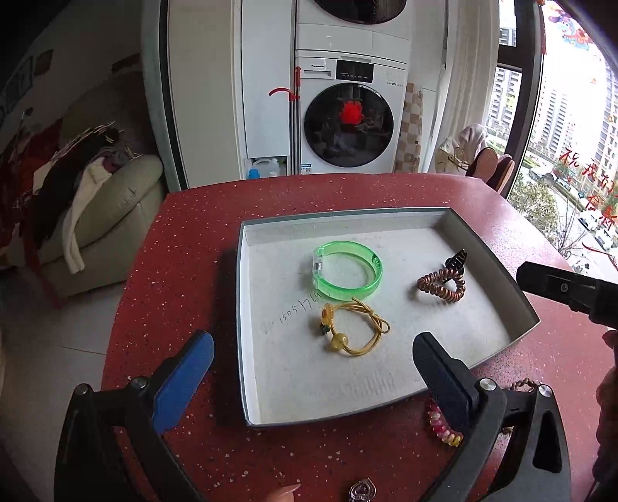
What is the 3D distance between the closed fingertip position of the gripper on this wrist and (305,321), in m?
0.080

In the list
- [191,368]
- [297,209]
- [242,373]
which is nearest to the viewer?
[191,368]

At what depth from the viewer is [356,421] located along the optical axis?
0.148 m

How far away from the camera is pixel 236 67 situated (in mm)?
699

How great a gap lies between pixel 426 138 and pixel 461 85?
516mm

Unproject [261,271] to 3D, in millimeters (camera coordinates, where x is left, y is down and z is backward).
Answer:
(54, 8, -251)

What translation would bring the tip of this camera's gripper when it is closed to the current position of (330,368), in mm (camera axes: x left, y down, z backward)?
(-15, 49, -46)

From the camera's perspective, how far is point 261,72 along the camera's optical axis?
0.868 metres

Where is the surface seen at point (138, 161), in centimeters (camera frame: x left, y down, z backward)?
(71.1, -42.2, -72.1)

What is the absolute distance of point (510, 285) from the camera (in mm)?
207

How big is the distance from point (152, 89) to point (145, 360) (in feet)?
3.329

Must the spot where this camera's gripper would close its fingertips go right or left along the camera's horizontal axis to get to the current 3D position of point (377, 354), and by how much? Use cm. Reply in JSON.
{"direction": "right", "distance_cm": 5.6}

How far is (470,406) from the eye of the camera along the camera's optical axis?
54 mm

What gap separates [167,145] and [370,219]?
96.2 centimetres

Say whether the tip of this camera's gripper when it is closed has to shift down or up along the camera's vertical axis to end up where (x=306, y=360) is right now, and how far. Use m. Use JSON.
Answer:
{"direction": "down", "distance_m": 0.043}

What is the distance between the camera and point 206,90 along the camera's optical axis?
66.5cm

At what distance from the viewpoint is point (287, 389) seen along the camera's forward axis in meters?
0.164

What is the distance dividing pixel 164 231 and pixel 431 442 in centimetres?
41.1

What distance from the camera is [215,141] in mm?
823

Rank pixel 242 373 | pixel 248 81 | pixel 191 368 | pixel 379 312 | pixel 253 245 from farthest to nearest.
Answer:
pixel 248 81 → pixel 253 245 → pixel 379 312 → pixel 242 373 → pixel 191 368

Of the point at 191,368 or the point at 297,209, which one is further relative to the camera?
the point at 297,209

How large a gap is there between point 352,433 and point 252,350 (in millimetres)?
105

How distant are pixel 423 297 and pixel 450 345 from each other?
0.060 m

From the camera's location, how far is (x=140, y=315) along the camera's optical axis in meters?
0.207

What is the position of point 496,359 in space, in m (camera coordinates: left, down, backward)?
(-0.188, 0.097, -0.173)

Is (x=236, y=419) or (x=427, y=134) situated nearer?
(x=236, y=419)

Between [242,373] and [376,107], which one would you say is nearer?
[242,373]
